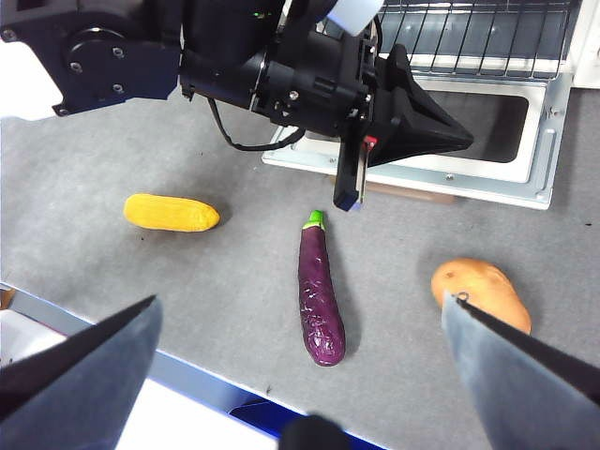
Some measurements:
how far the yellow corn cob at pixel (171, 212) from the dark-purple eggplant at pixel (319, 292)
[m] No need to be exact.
approx. 0.21 meters
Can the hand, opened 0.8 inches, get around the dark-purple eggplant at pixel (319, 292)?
no
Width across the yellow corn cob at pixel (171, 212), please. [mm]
approx. 40 millimeters
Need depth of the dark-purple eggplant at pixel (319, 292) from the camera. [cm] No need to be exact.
approx. 41 centimeters
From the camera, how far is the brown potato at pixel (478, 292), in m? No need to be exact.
approx. 0.35 meters
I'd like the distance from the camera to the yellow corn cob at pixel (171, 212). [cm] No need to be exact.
approx. 51 centimeters
